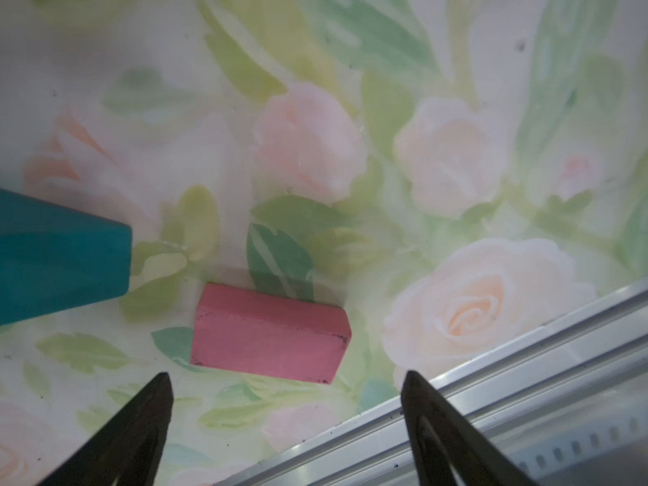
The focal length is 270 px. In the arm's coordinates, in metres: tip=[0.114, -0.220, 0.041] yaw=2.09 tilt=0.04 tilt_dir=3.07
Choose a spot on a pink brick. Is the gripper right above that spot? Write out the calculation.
Pink brick: at (267, 332)
Going straight down, the gripper lands at: (290, 355)
Gap right in the image ≈ -0.008 m
Gap up in the image ≈ 0.012 m
Image right, in the arm's axes = (cos(yaw), sin(yaw)) = (cos(2.09), sin(2.09)) = (-0.496, 0.868)
Image up, in the arm's axes = (-sin(yaw), cos(yaw)) = (-0.868, -0.496)
Move = gap right × image right + gap up × image up = -0.008 × (-0.496, 0.868) + 0.012 × (-0.868, -0.496) = (-0.006, -0.013) m
Goal = tip + move = (0.114, -0.220) + (-0.006, -0.013) = (0.108, -0.233) m
Length of the move = √((-0.006)² + (-0.013)²) = 0.014 m
Lined up (within 0.02 m)? 0.014 < 0.02, so yes
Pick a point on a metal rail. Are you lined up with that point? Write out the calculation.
Metal rail: at (541, 336)
Going straight down, the gripper lands at: (290, 355)
Gap right in the image ≈ 0.123 m
Gap up in the image ≈ -0.012 m (measured parallel to the ground, though from here the point appears above the landing spot)
Image right, in the arm's axes = (cos(yaw), sin(yaw)) = (cos(2.09), sin(2.09)) = (-0.496, 0.868)
Image up, in the arm's axes = (-sin(yaw), cos(yaw)) = (-0.868, -0.496)
Move = gap right × image right + gap up × image up = 0.123 × (-0.496, 0.868) + (-0.012) × (-0.868, -0.496) = (-0.051, 0.113) m
Goal = tip + move = (0.114, -0.220) + (-0.051, 0.113) = (0.063, -0.107) m
Length of the move = √((-0.051)² + 0.113²) = 0.124 m
Lined up (within 0.02 m)? 0.124 ≥ 0.02, so no
